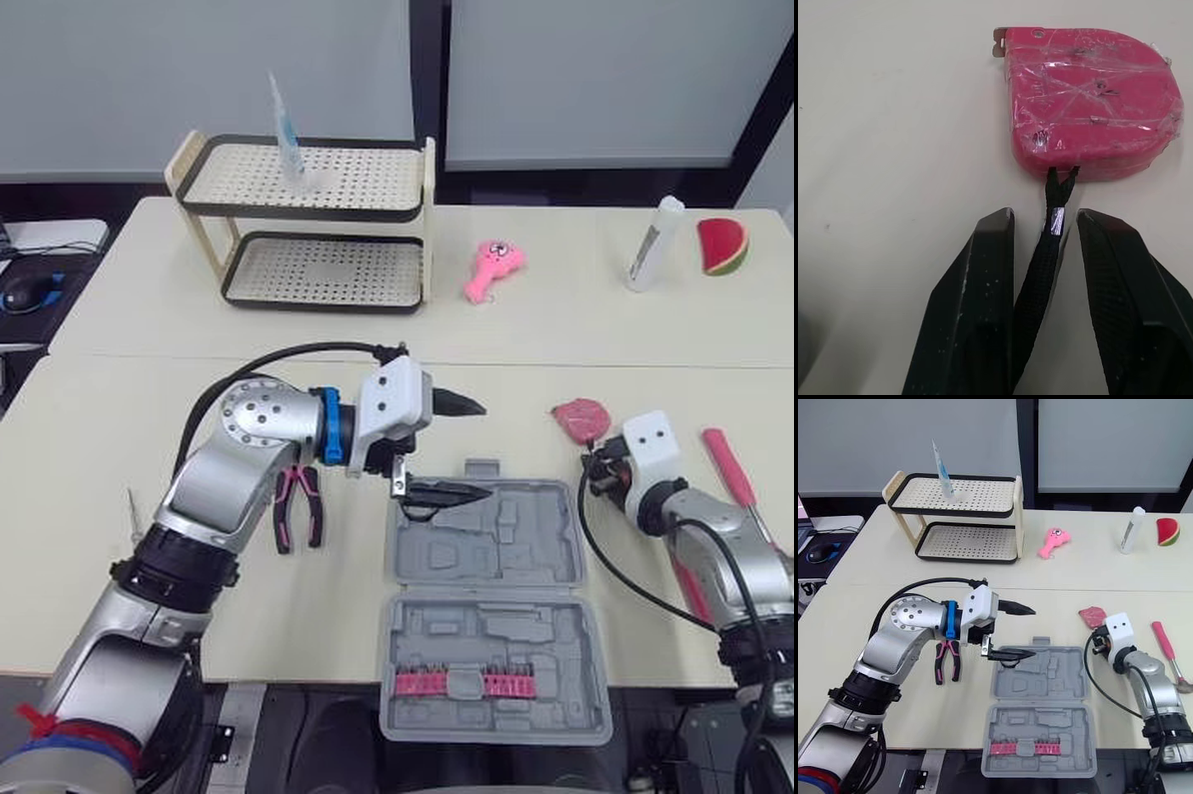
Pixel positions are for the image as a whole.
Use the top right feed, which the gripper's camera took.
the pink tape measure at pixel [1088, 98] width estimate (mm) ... 57
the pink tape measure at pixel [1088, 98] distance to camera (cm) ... 10.6
